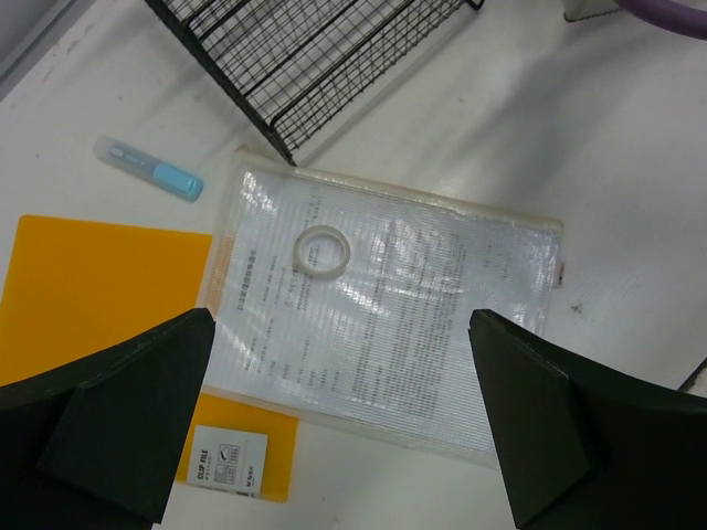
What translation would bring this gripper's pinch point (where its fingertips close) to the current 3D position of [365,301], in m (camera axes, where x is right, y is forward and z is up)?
(0.014, 0.262, -0.013)

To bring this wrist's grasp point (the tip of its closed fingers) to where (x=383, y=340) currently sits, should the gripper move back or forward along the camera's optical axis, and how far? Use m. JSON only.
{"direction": "forward", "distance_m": 0.259}

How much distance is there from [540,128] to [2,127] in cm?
55.1

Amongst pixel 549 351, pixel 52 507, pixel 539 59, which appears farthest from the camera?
pixel 539 59

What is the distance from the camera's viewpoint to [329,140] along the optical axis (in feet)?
1.403

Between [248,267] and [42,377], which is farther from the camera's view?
[248,267]

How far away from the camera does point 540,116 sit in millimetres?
418

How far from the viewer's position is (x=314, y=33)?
0.436m

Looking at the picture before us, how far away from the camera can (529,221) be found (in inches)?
16.09

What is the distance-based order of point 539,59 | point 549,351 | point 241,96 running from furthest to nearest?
point 539,59 → point 241,96 → point 549,351

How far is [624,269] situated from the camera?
40.2 cm

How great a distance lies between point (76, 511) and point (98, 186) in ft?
1.426

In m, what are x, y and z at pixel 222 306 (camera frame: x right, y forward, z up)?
(-0.129, 0.417, -0.034)

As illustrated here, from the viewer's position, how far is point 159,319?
0.420 m

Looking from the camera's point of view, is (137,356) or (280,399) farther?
(280,399)

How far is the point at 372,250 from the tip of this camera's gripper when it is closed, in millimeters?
269

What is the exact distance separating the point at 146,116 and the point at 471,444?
456 millimetres

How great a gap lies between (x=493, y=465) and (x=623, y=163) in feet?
1.020

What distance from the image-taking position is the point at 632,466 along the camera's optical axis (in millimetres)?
62

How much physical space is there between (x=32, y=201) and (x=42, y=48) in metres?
0.166

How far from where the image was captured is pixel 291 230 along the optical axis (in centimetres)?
42.0

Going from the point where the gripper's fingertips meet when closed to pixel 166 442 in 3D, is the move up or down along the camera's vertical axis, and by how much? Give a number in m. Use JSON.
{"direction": "down", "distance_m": 0.030}

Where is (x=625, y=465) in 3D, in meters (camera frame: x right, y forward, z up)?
(0.040, 0.064, -0.029)

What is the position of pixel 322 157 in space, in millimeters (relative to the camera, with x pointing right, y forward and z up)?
(-34, 427, 112)

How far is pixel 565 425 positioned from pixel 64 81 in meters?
0.554

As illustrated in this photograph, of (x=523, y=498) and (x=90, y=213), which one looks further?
(x=90, y=213)

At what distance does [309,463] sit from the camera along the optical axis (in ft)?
1.334
